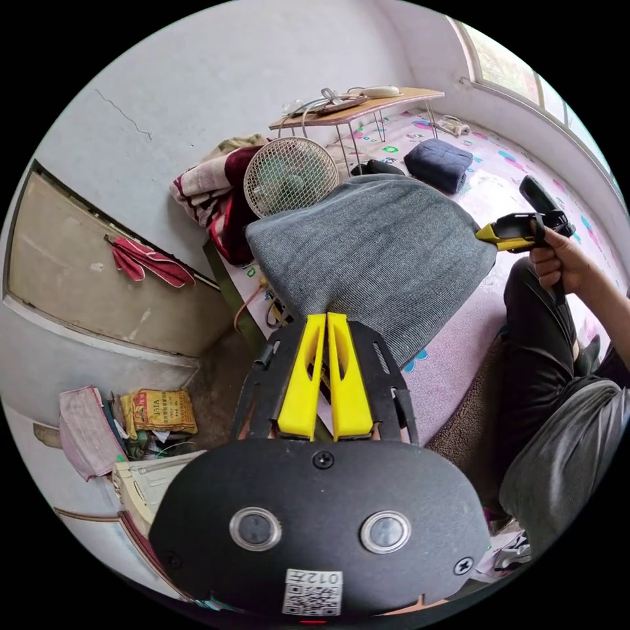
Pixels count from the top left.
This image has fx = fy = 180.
<question>What is the depth value of the spot at pixel <362, 468>?
A. 18.3 centimeters
B. 2.2 centimeters
C. 4.4 centimeters
D. 9.0 centimeters</question>
<answer>C. 4.4 centimeters</answer>
